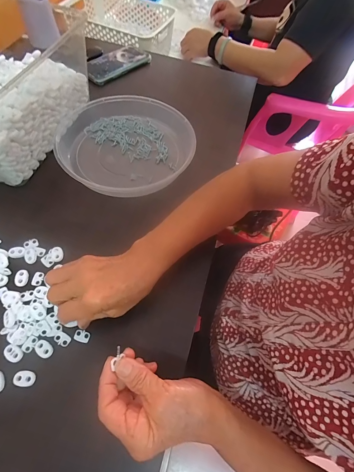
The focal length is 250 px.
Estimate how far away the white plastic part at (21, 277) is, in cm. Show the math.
Opposite edges: (21, 269), (21, 286)
True size ≈ 2.3 cm
Size in the image = 286 − 269 = 17 px
Depth = focal length × true size ÷ size in the image = 250 × 2.3 ÷ 17 = 33.8 cm
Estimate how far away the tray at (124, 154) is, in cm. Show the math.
Opposite edges: (54, 146), (196, 146)
True size ≈ 25.7 cm
Size in the image = 196 − 54 = 142 px
Depth = focal length × true size ÷ size in the image = 250 × 25.7 ÷ 142 = 45.2 cm
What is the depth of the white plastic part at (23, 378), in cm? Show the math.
Opposite edges: (12, 378), (36, 378)
True size ≈ 2.6 cm
Size in the image = 36 − 12 = 24 px
Depth = focal length × true size ÷ size in the image = 250 × 2.6 ÷ 24 = 27.1 cm
